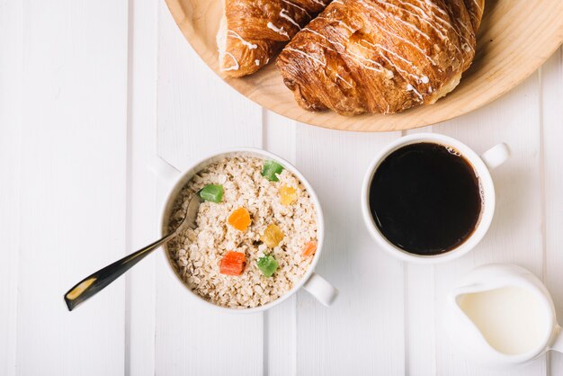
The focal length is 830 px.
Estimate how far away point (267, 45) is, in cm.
57.2
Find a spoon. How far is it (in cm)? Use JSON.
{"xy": [126, 262], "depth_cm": 52.3}
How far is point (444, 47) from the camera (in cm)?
53.7
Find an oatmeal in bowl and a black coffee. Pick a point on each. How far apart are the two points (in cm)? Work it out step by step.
Oatmeal in bowl: pixel (245, 232), depth: about 57.4 cm
Black coffee: pixel (425, 198), depth: about 58.3 cm
Gap in the image plane: about 12.8 cm
Depth gap = 58.3 - 57.4 = 0.9 cm
Distance = sqrt(gap in the image plane^2 + depth gap^2) = sqrt(12.8^2 + 0.9^2) = 12.8 cm
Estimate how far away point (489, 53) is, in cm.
57.2
